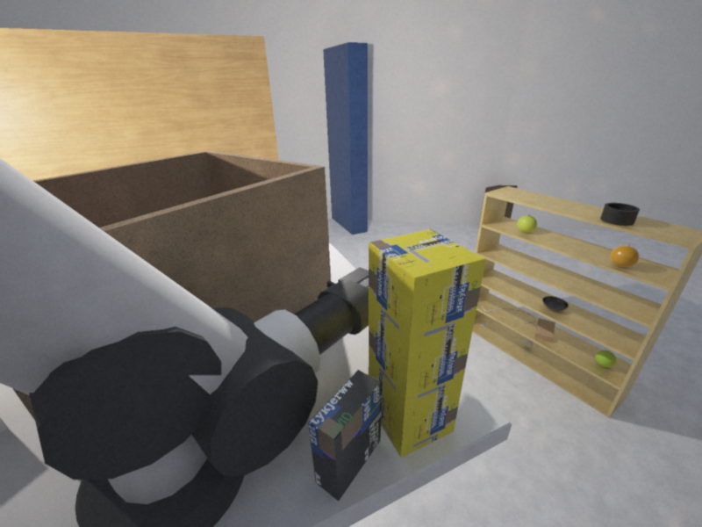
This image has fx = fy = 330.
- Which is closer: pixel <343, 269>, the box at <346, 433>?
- the box at <346, 433>
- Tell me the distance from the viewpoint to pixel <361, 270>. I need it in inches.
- 18.9in
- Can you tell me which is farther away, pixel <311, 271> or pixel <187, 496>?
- pixel <311, 271>
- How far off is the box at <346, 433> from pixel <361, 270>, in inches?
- 9.6in
